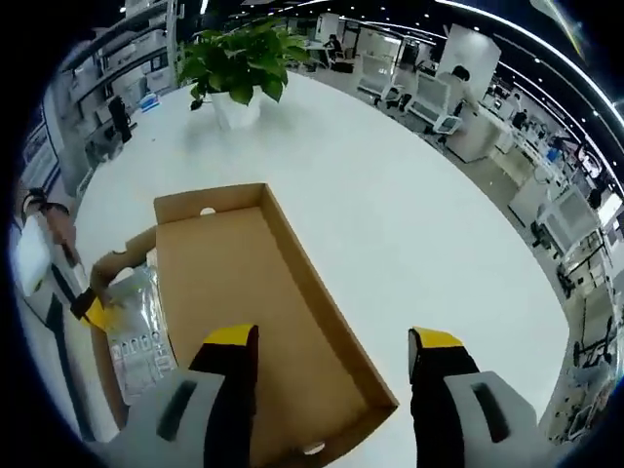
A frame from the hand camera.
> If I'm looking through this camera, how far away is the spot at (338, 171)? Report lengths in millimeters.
434 millimeters
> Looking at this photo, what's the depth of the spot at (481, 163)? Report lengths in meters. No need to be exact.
2.25 meters
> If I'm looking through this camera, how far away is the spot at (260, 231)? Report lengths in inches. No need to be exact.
10 inches
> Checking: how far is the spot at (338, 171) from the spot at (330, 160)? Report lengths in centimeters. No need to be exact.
4 centimeters
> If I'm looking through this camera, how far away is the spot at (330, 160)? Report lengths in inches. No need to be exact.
18 inches
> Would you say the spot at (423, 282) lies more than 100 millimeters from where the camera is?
yes
